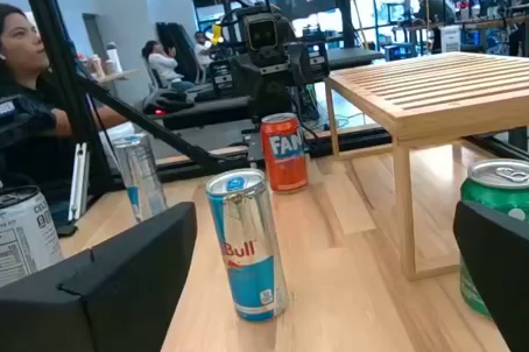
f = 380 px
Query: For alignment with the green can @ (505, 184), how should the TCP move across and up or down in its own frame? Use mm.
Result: 142 millimeters right, 63 millimeters down.
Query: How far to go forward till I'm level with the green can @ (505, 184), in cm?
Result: Approximately 14.9 centimeters.
